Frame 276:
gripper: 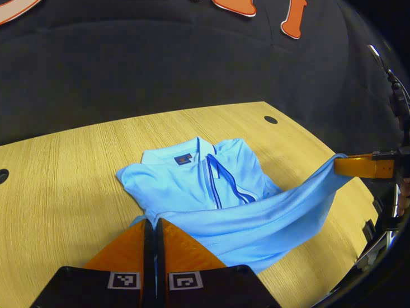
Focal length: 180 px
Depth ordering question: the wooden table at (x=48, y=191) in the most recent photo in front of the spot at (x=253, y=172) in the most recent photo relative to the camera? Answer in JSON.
{"answer": true}
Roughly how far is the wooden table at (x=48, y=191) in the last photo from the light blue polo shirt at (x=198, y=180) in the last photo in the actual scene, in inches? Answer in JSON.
{"answer_in": 11.5}
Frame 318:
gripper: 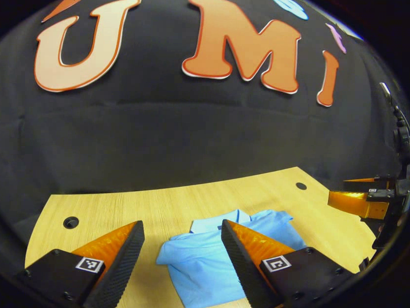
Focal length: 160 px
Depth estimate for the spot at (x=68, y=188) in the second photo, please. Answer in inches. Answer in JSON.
{"answer_in": 14.6}
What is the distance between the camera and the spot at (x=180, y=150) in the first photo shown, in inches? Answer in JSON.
{"answer_in": 15.6}
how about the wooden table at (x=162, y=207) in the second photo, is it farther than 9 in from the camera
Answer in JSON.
{"answer": true}
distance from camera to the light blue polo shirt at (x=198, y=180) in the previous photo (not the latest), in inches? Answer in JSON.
{"answer_in": 13.3}
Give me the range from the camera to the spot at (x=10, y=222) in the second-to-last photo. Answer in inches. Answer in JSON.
{"answer_in": 5.7}
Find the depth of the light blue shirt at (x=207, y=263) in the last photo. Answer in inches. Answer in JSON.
{"answer_in": 10.1}
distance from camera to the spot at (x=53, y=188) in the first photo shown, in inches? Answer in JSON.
{"answer_in": 9.4}
